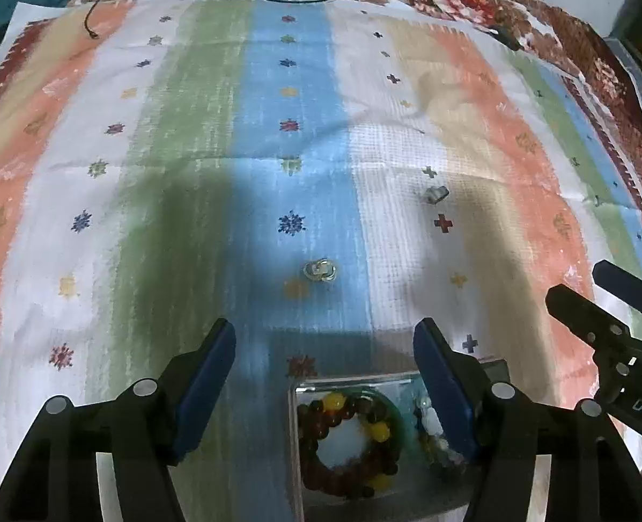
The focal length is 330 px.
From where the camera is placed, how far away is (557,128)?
43.6 cm

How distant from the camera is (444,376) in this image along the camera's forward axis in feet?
0.293

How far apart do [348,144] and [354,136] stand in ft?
0.045

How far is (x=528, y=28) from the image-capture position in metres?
0.569

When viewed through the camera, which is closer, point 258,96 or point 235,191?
point 235,191

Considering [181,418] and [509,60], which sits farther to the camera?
[509,60]

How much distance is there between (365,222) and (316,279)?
6.9cm

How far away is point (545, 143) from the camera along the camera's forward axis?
0.400 metres

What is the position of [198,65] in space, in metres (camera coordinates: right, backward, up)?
(-0.151, -0.330, 0.236)

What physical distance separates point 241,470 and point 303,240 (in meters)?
0.182

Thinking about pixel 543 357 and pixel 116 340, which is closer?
pixel 116 340

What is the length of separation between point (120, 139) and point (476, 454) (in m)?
0.357

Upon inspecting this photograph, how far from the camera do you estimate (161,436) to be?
66mm

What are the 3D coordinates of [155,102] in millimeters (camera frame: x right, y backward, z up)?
(-182, -297, 170)

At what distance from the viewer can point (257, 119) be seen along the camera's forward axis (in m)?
0.310

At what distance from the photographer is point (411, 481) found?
197mm

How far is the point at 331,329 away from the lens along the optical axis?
0.242m
